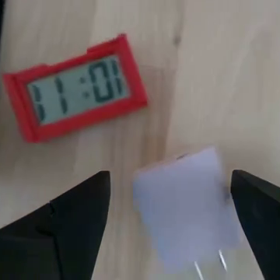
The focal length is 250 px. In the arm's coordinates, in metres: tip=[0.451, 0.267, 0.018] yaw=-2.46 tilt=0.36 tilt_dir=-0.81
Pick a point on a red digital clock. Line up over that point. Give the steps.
Red digital clock: at (75, 87)
Spot straight below the gripper: (174, 181)
Gap right in the picture ≈ -0.047 m
Gap up in the picture ≈ 0.043 m
Picture right, in the arm's axes = (cos(yaw), sin(yaw)) = (cos(-2.46), sin(-2.46)) = (-0.777, -0.630)
Picture up, in the arm's axes = (-sin(yaw), cos(yaw)) = (0.630, -0.777)
Move = gap right · picture right + gap up · picture up = -0.047 · (-0.777, -0.630) + 0.043 · (0.630, -0.777) = (0.064, -0.004) m
New position = tip + move = (0.451, 0.267) + (0.064, -0.004) = (0.515, 0.263) m
Length of the move = √(0.064² + (-0.004)²) = 0.064 m
Lined up already (within 0.02 m)? 0.064 ≥ 0.02, so no
